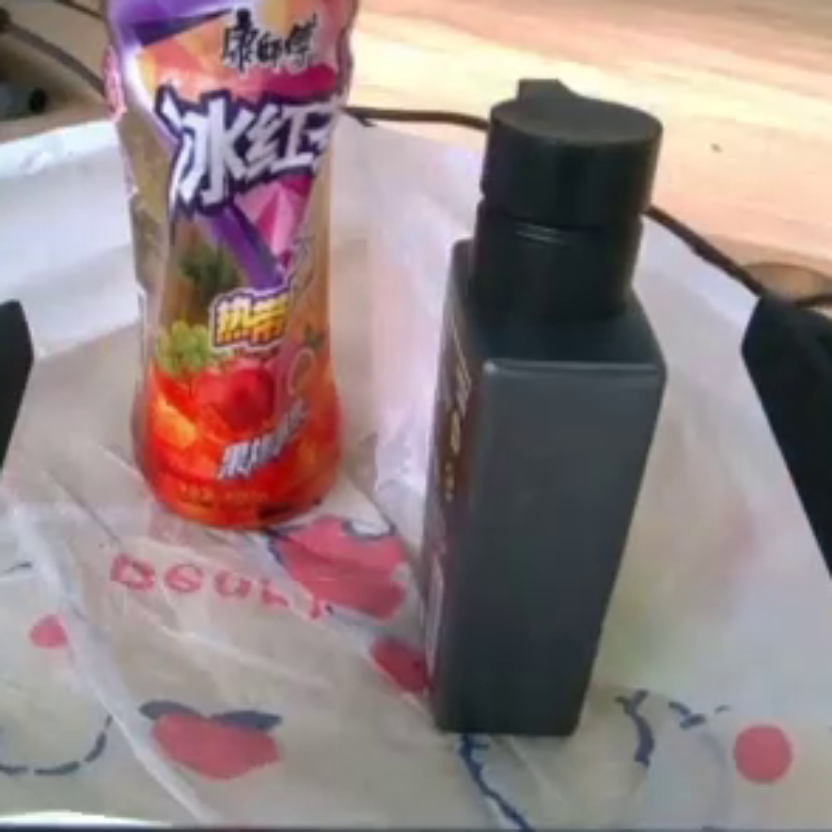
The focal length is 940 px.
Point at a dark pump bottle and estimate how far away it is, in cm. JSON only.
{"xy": [551, 379], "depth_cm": 17.1}
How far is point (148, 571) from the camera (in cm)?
26.6
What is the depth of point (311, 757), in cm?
21.6
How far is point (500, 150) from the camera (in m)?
0.176
